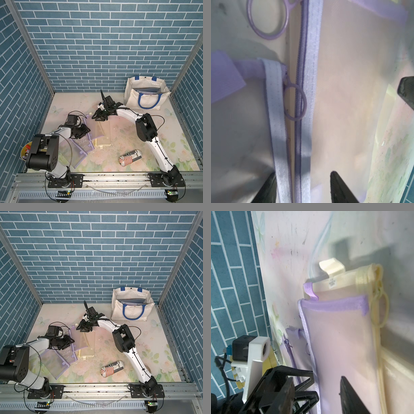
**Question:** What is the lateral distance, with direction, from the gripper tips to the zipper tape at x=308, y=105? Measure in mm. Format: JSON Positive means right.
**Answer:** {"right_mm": 3}

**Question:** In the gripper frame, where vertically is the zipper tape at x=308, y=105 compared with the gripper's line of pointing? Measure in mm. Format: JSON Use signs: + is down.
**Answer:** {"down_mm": -50}

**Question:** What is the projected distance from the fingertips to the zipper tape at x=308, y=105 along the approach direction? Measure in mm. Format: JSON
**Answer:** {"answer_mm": 18}

